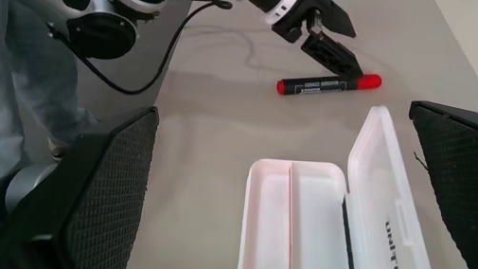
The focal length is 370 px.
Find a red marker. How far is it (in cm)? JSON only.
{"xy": [307, 85], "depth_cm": 41.4}
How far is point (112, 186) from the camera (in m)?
0.071
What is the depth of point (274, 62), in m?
0.461
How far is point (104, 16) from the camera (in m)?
0.350
